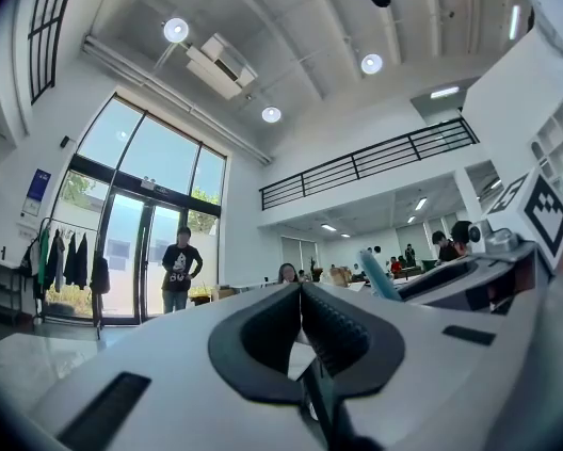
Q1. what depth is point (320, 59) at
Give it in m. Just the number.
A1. 2.97

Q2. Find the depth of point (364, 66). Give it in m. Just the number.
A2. 2.26

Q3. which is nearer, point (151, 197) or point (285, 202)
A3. point (151, 197)

